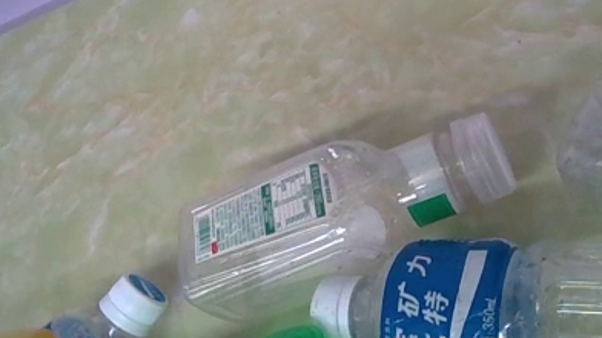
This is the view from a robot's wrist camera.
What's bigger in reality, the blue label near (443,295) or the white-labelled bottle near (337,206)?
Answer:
the white-labelled bottle
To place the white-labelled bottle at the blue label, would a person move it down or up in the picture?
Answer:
down
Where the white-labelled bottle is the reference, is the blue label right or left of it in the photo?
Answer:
right
